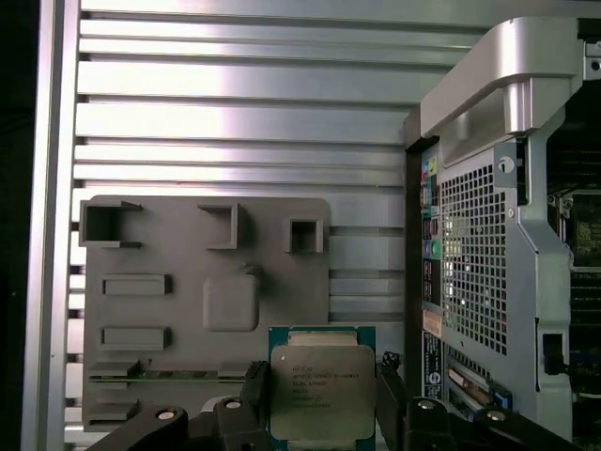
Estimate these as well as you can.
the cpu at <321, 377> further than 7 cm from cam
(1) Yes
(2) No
(1)
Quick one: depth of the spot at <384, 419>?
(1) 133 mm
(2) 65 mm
(1)
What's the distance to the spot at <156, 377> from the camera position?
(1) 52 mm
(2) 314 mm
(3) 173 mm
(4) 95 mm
(2)
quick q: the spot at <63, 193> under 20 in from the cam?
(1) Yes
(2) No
(1)
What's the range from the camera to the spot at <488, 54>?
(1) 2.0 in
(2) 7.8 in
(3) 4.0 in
(2)
